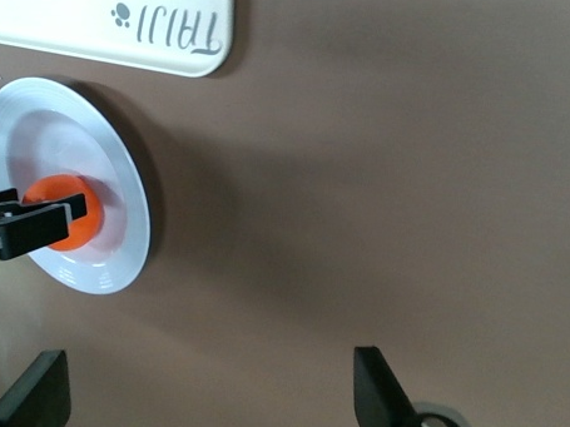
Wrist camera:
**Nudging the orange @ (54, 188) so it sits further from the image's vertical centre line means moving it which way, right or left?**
left

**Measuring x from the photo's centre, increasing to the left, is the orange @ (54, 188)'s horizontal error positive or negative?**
positive

